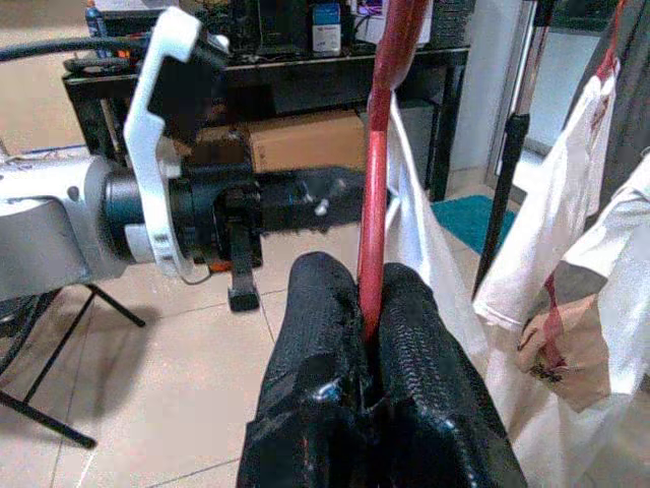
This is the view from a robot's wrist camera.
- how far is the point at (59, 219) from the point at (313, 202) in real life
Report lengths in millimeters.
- 112 mm
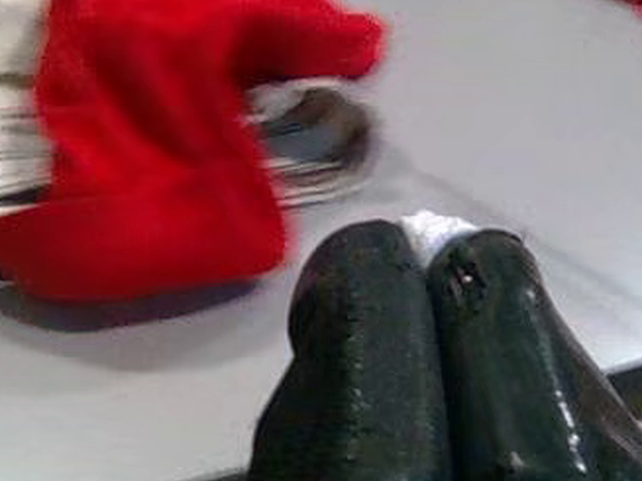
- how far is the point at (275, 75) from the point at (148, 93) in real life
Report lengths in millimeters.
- 79 mm
